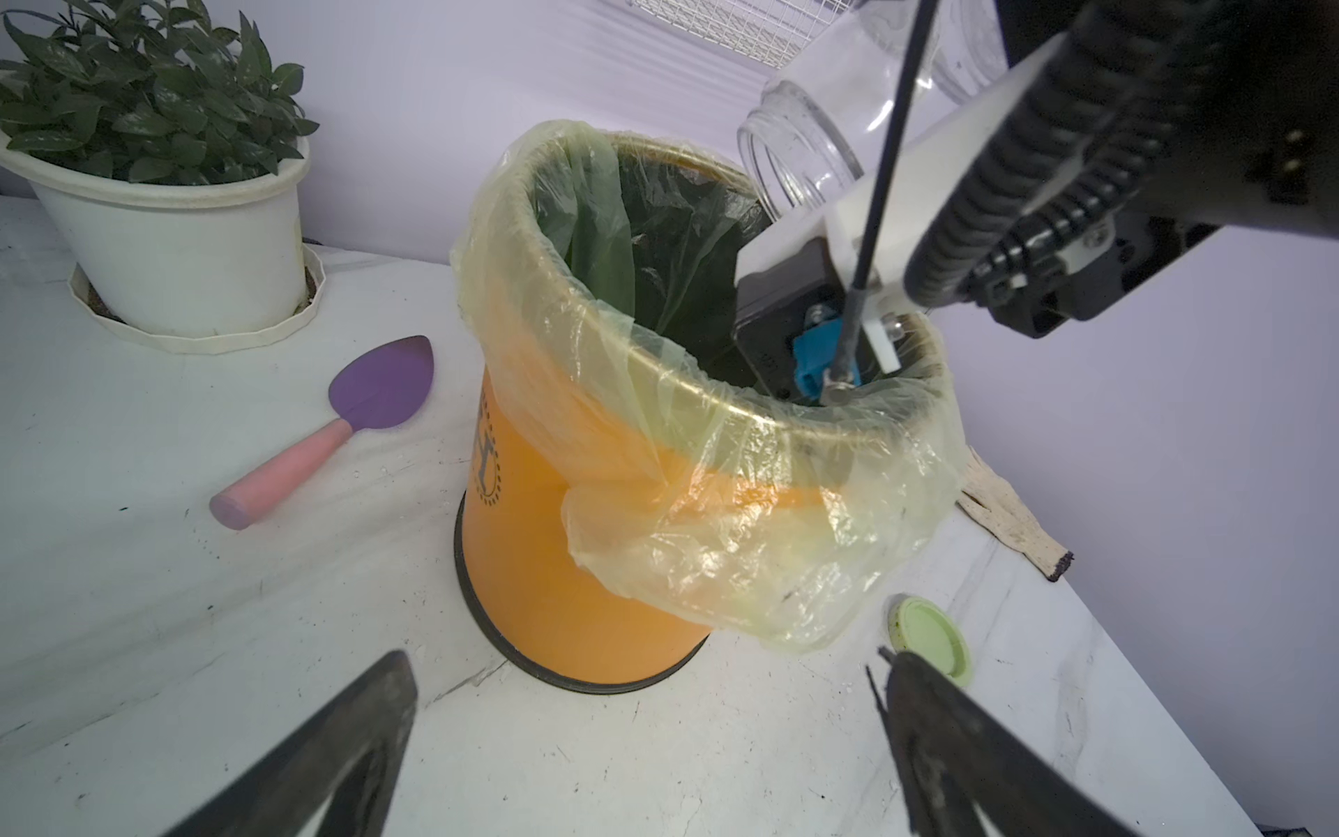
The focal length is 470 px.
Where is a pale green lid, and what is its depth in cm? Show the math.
Position in the image: (932, 637)
Opposite edges: (885, 613), (969, 654)
Apparent span = √((969 - 885)² + (654 - 613)²) = 93 px
True span ≈ 8.7 cm
Distance from the camera = focal length × true span / apparent span = 470 × 8.7 / 93 = 44.0 cm
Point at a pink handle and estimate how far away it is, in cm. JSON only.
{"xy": [325, 435], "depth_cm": 35.7}
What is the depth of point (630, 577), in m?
0.150
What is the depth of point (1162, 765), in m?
0.475
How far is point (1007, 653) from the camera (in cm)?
49.5
